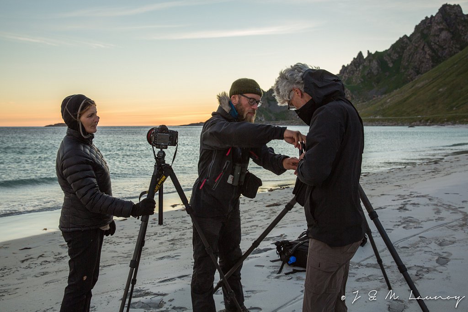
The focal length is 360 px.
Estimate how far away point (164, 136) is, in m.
3.14
